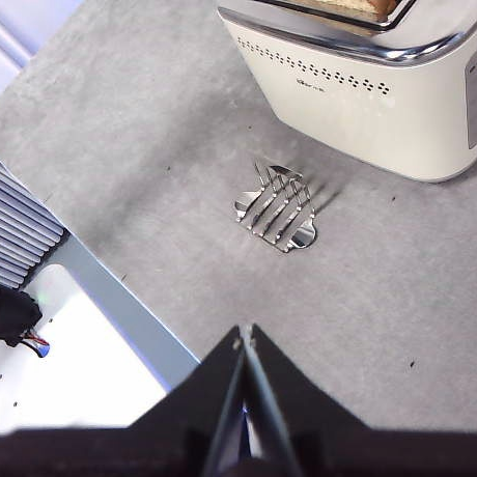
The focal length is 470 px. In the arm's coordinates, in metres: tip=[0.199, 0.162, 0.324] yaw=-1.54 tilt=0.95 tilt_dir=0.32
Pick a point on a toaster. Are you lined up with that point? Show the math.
Toaster: at (394, 79)
Where the gripper would land if lowered vertically: (382, 468)
Error right in the image ≈ 0.058 m
Error up in the image ≈ 0.235 m
Image right, in the arm's axes = (cos(yaw), sin(yaw)) = (cos(-1.54), sin(-1.54)) = (0.031, -1.000)
Image up, in the arm's axes = (-sin(yaw), cos(yaw)) = (1.000, 0.031)
Move = error right * image right + error up * image up = 0.058 * (0.031, -1.000) + 0.235 * (1.000, 0.031) = (0.237, -0.051) m
New position = tip + move = (0.199, 0.162) + (0.237, -0.051) = (0.436, 0.111) m
Length of the move = sqrt(0.237^2 + (-0.051)^2) = 0.242 m
Lined up (within 0.02 m)? 0.242 >= 0.02, so no
